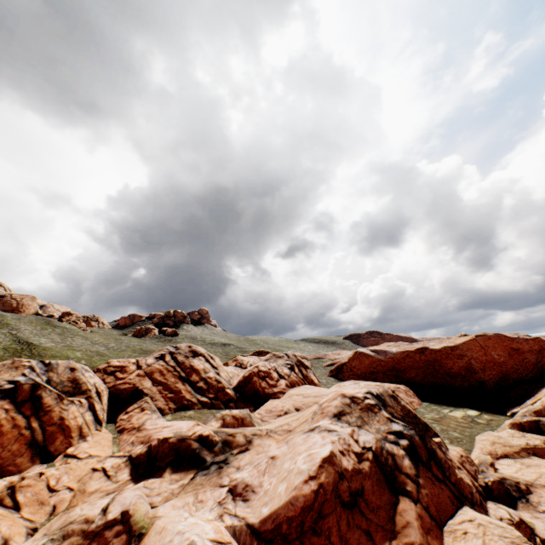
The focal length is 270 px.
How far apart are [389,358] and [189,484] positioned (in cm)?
4042

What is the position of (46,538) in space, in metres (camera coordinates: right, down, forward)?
(-10.29, 12.12, 12.41)

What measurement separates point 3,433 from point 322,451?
21.0 meters

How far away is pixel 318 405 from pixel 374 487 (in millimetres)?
8232

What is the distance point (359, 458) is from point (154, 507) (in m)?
11.2

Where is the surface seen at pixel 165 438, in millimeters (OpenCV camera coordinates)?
(-7415, 11551, 18906)

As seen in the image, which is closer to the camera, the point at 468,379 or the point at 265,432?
the point at 265,432

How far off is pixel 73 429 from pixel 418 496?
24.2 meters

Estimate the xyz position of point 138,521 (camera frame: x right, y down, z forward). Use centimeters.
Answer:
(-646, 1199, 1312)

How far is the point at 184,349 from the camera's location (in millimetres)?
39344

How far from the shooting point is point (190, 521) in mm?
12766

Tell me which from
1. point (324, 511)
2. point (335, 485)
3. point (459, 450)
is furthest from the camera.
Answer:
point (459, 450)

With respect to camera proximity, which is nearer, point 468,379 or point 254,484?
point 254,484

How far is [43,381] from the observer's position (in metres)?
22.6

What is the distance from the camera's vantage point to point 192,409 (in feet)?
101

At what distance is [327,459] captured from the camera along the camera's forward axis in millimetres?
12477

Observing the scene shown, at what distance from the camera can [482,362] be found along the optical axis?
4441 centimetres

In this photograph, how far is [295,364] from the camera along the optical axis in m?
40.9

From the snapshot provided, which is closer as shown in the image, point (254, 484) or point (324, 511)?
point (324, 511)

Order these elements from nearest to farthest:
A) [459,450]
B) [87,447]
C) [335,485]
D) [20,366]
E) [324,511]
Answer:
[324,511] → [335,485] → [459,450] → [87,447] → [20,366]

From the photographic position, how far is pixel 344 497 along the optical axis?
11727 mm

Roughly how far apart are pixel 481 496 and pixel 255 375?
24320mm

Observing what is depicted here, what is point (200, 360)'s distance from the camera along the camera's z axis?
37000 millimetres
